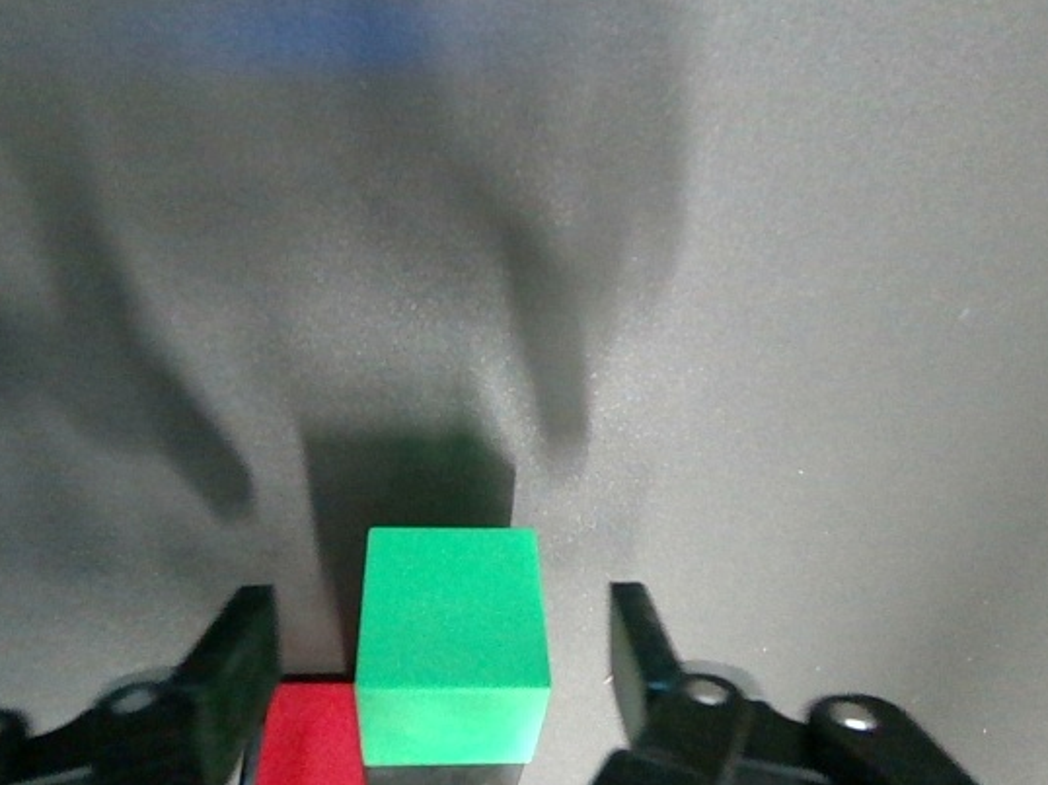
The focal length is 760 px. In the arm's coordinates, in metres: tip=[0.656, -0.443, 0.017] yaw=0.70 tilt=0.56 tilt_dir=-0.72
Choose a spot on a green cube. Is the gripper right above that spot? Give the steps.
Green cube: at (452, 674)
Going straight down, the gripper lands at: (443, 648)
Offset right in the picture ≈ 0.001 m
Offset up in the picture ≈ 0.034 m (measured parallel to the ground, though from here the point appears below the landing spot)
Picture right, in the arm's axes = (cos(yaw), sin(yaw)) = (cos(0.70), sin(0.70)) = (0.765, 0.644)
Picture up, in the arm's axes = (-sin(yaw), cos(yaw)) = (-0.644, 0.765)
Move = offset right × picture right + offset up × picture up = 0.001 × (0.765, 0.644) + 0.034 × (-0.644, 0.765) = (-0.021, 0.027) m
Target = tip + move = (0.656, -0.443) + (-0.021, 0.027) = (0.635, -0.416) m
Length of the move = √((-0.021)² + 0.027²) = 0.034 m
Lined up (within 0.02 m)? 0.034 ≥ 0.02, so no
